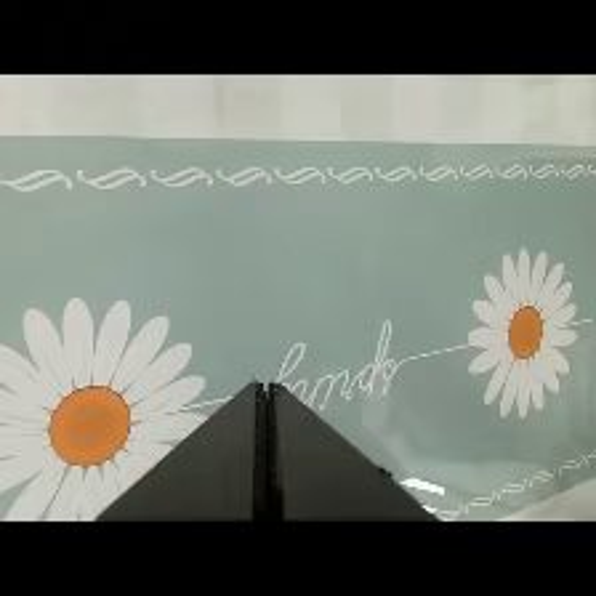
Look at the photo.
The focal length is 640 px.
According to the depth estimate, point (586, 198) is 48 cm from the camera.
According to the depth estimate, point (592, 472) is 52 cm from the camera.
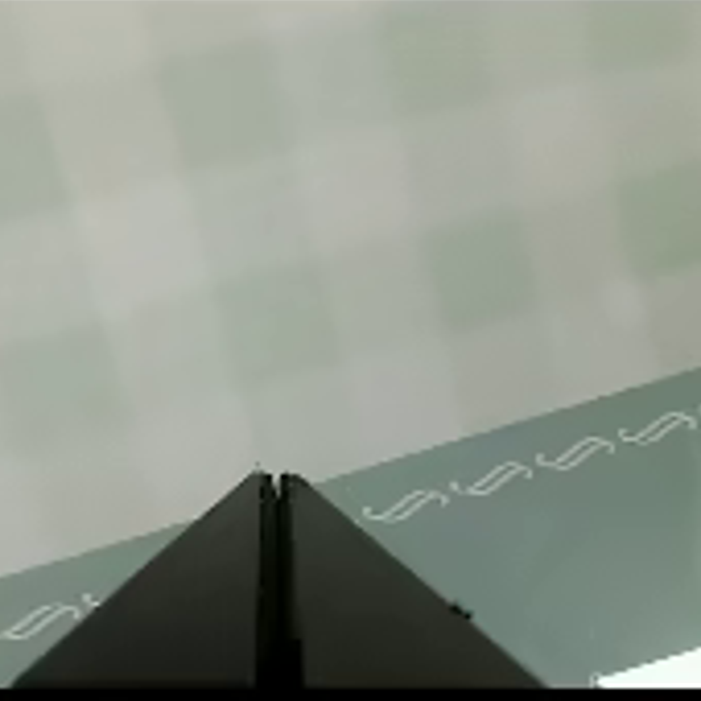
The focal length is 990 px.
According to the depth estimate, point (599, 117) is 38 cm from the camera.
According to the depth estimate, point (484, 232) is 37 cm from the camera.
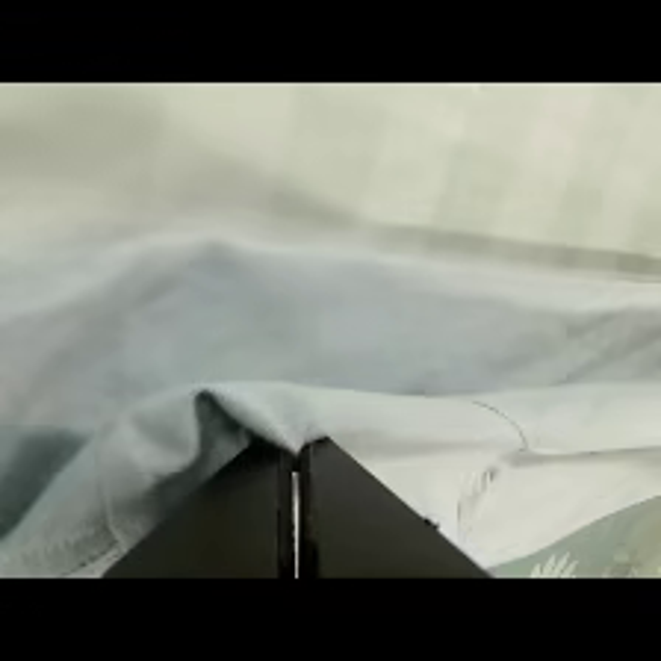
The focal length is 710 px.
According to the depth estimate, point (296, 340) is 25 cm from the camera.
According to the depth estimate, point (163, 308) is 21 cm from the camera.
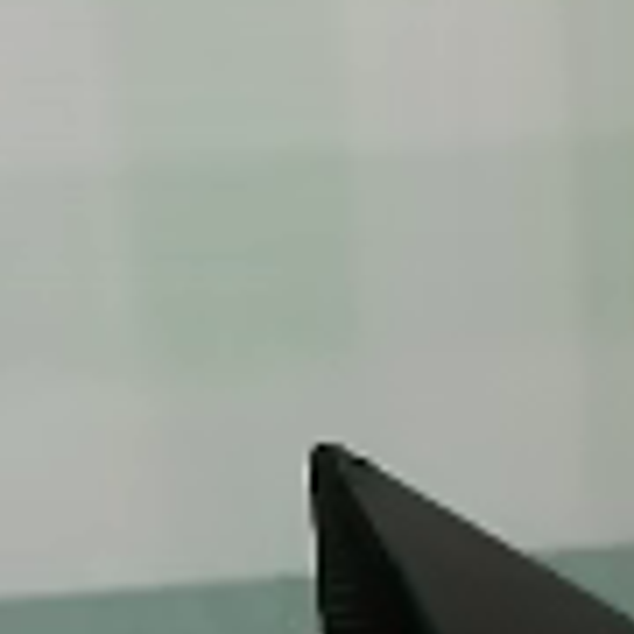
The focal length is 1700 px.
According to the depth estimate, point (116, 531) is 30 cm from the camera.
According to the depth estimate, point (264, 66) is 29 cm from the camera.
